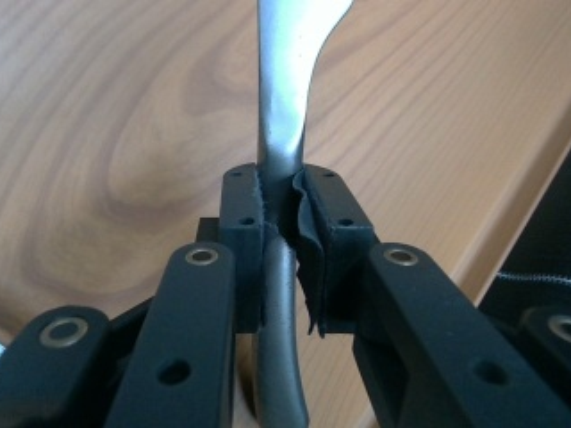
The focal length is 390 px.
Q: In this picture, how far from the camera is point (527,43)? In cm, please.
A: 22.6 cm.
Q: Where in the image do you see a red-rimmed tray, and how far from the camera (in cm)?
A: I can't spot any red-rimmed tray.
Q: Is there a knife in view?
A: Yes.
